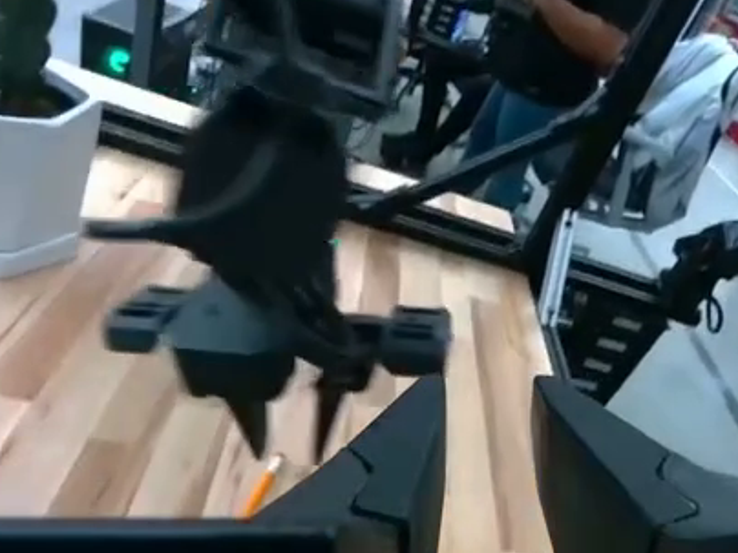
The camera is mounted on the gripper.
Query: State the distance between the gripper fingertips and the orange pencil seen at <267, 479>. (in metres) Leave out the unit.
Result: 0.362
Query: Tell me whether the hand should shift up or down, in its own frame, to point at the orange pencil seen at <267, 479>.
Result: down
